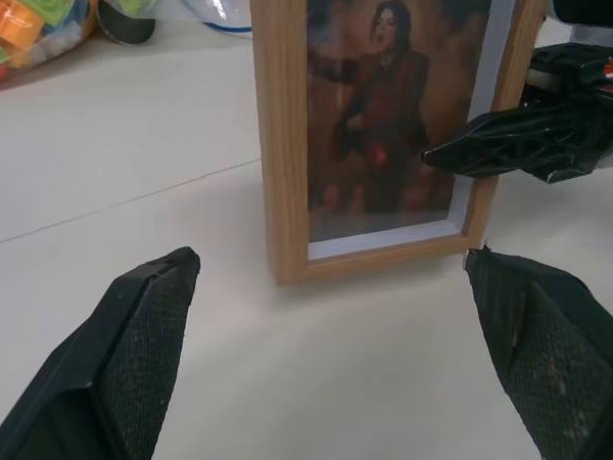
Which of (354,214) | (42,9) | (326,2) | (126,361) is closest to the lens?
(126,361)

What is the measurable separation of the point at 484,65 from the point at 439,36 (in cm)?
2.5

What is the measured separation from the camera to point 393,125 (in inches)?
6.75

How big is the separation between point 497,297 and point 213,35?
47.1 cm

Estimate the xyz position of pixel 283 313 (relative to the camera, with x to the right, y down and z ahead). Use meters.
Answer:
(-0.012, 0.044, 0.215)

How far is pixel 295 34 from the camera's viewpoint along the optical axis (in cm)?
13.5

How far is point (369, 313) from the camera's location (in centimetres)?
22.0

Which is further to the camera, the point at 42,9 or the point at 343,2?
the point at 42,9

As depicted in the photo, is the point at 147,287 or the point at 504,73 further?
the point at 504,73

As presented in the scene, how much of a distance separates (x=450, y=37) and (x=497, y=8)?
20mm

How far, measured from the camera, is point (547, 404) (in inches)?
2.79

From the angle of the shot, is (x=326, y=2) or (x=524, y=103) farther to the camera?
(x=524, y=103)

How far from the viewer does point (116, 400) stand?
0.061 meters

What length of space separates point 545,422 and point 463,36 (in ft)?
0.472

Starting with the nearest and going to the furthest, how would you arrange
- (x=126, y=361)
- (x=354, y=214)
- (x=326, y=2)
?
1. (x=126, y=361)
2. (x=326, y=2)
3. (x=354, y=214)

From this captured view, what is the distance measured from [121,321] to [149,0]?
0.447 m

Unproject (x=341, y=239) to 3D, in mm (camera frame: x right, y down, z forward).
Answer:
(17, 5, 196)

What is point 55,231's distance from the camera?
23.9 centimetres

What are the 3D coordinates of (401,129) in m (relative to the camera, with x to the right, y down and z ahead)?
(0.040, -0.043, 0.173)

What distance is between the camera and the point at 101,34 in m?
0.433

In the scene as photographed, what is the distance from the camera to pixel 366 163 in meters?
0.177

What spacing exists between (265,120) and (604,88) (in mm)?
143

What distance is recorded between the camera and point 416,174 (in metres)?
0.188
